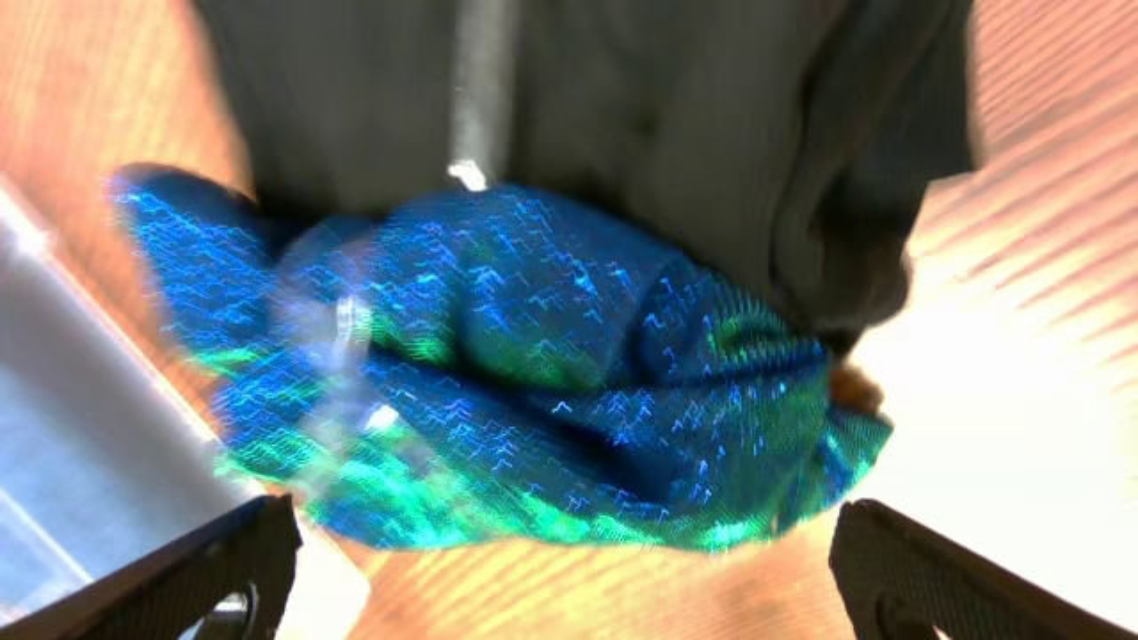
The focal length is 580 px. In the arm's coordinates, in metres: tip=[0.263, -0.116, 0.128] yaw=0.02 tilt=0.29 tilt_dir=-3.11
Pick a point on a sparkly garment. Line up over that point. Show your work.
Sparkly garment: at (653, 427)
Spot straight below the gripper: (652, 309)
Offset right in the picture: about 0.006 m
Offset up in the picture: about -0.025 m
Picture right, in the arm's axes = (cos(yaw), sin(yaw)) = (cos(0.02), sin(0.02)) = (1.000, 0.020)
Picture up, in the arm's axes = (-sin(yaw), cos(yaw)) = (-0.020, 1.000)
Move = offset right * picture right + offset up * picture up = 0.006 * (1.000, 0.020) + (-0.025) * (-0.020, 1.000) = (0.007, -0.025) m
New position = tip + move = (0.263, -0.116) + (0.007, -0.025) = (0.270, -0.141) m
Length of the move = sqrt(0.007^2 + (-0.025)^2) = 0.026 m
Lined up before moving (within 0.02 m)? 0.026 >= 0.02, so no
